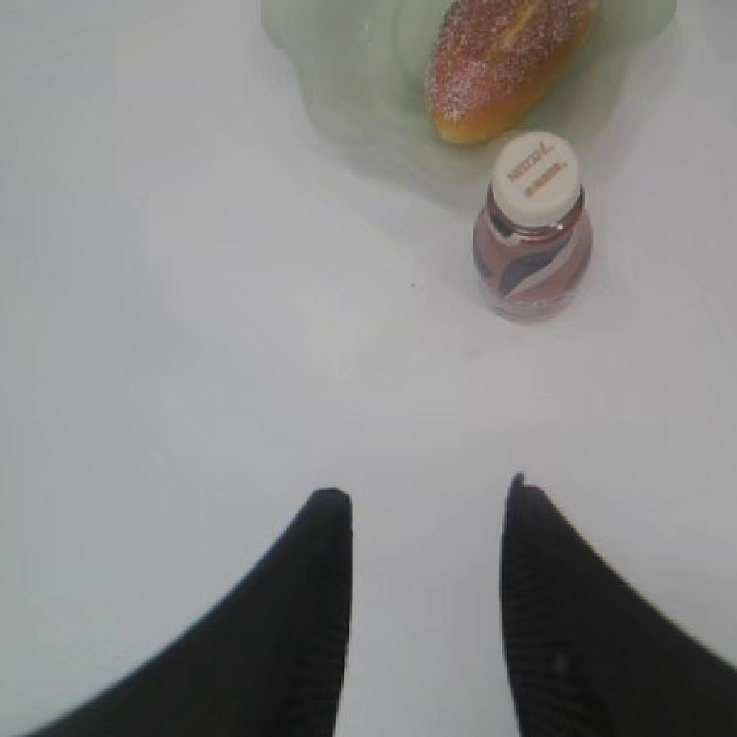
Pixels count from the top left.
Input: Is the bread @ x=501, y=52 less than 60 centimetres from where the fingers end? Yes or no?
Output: Yes.
